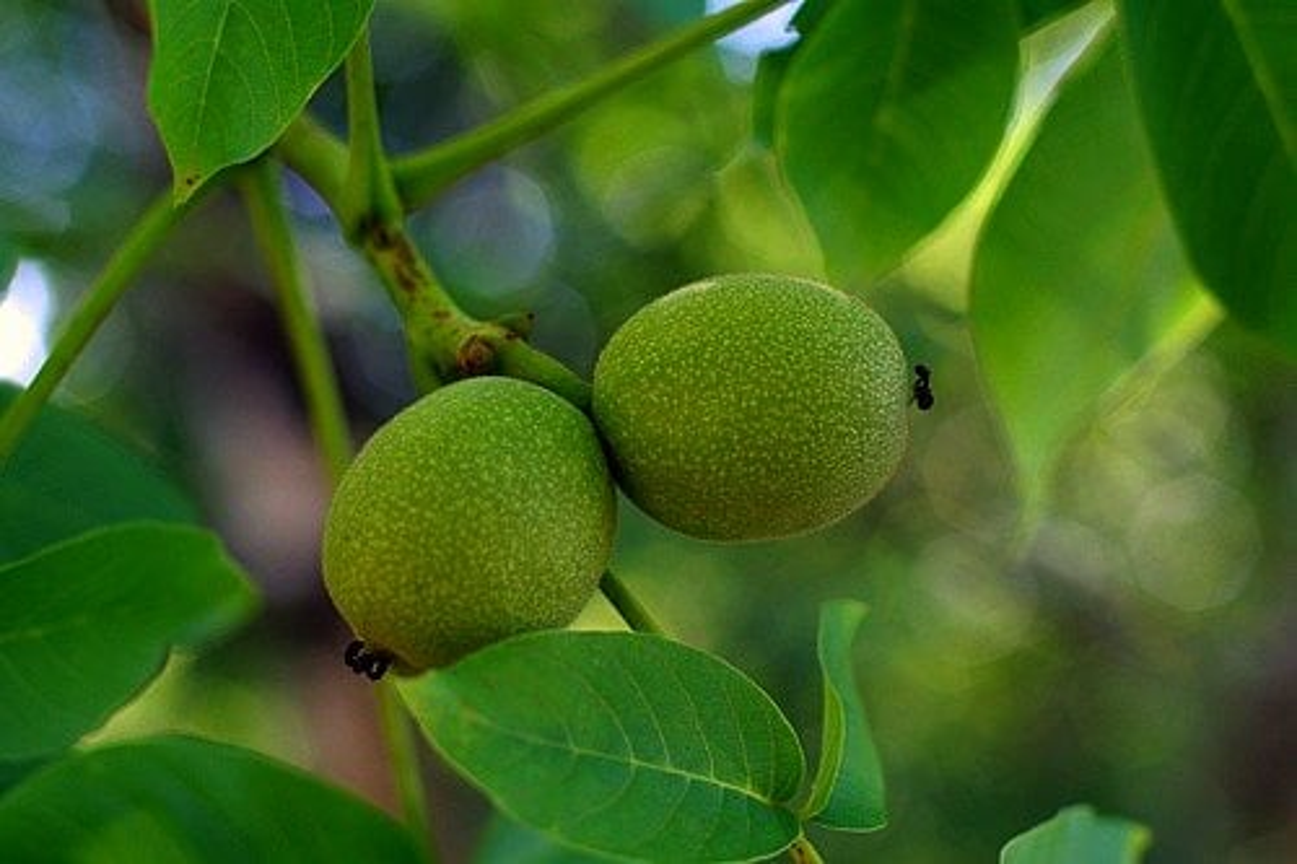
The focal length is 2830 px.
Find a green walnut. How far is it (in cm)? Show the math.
Location: (753, 406)
Endpoints: (595, 413), (909, 395)
Size in pixels = sqrt((909 - 595)**2 + (413 - 395)**2) = 315 px
Physical size ~ 4.3 cm
Distance from the camera = focal length * physical size / size in pixels = 2830 * 4.3 / 315 = 38.6 cm
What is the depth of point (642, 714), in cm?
34.1
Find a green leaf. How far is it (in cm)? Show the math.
Location: (1075, 271)
Endpoints: (1033, 515), (1111, 42)
Size in pixels = sqrt((1111 - 1033)**2 + (515 - 42)**2) = 479 px
Physical size ~ 8.0 cm
Distance from the camera = focal length * physical size / size in pixels = 2830 * 8.0 / 479 = 47.3 cm
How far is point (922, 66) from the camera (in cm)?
44.3
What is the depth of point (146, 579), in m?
0.397
